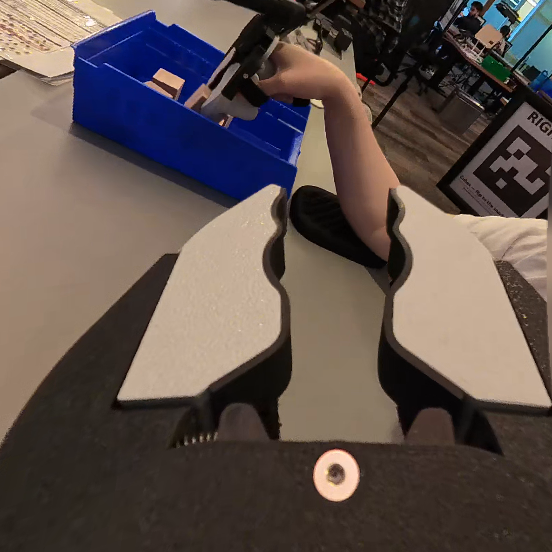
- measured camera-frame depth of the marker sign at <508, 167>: 0.760 metres.
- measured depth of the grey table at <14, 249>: 0.377 metres.
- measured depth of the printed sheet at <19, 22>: 0.558 metres.
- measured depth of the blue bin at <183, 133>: 0.465 metres.
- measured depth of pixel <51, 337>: 0.351 metres.
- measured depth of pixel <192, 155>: 0.488 metres.
